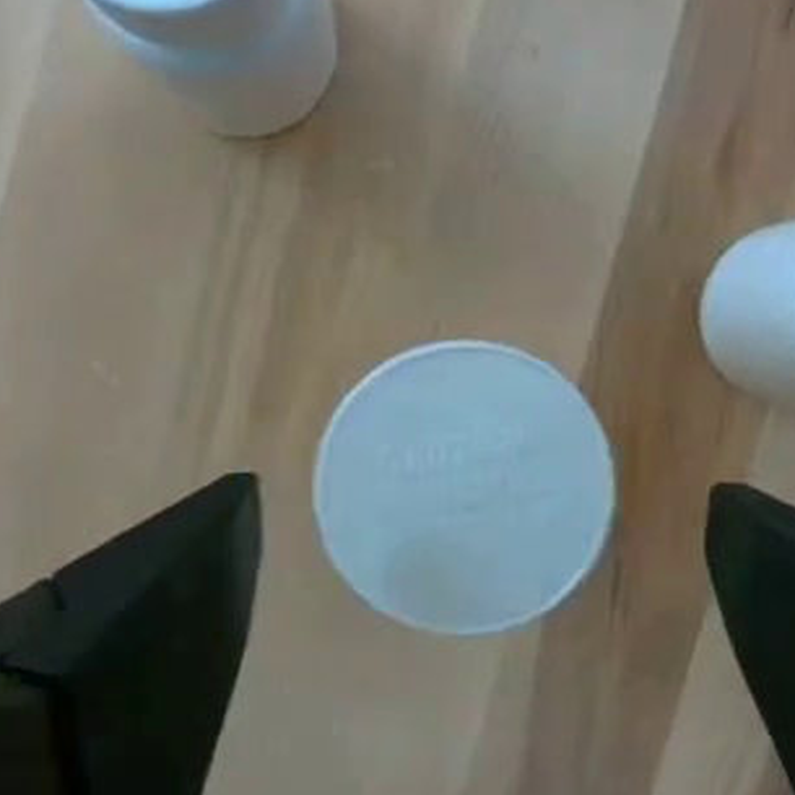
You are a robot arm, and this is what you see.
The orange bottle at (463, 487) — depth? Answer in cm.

roughly 12.5 centimetres

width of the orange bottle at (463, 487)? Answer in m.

roughly 0.044 metres

